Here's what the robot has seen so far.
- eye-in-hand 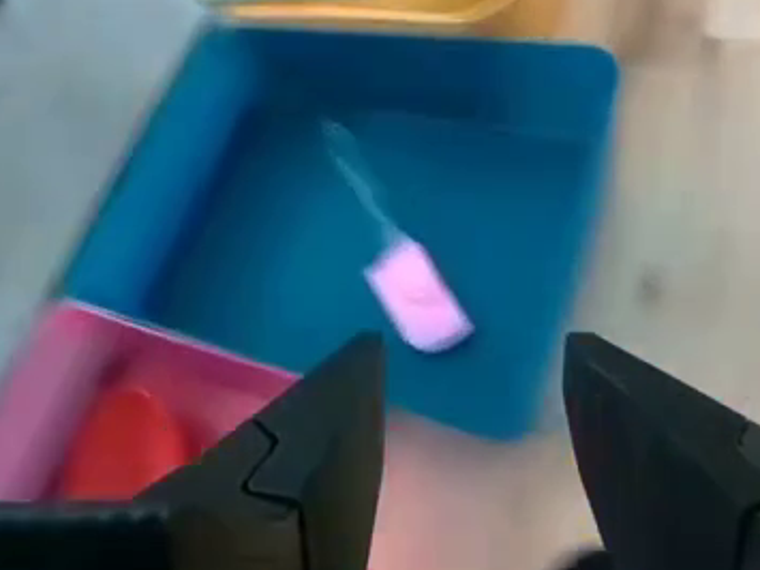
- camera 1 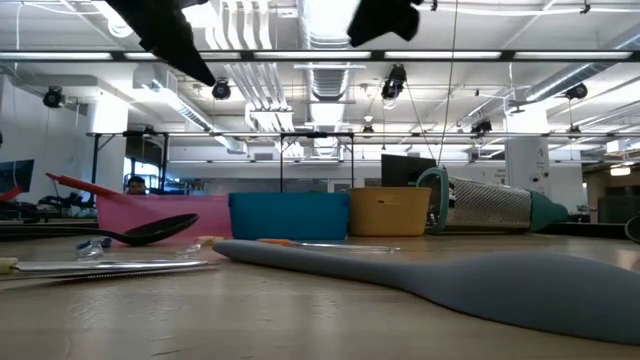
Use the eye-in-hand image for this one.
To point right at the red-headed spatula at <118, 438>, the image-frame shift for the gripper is down.
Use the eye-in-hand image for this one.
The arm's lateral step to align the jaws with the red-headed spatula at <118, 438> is 17 cm left.
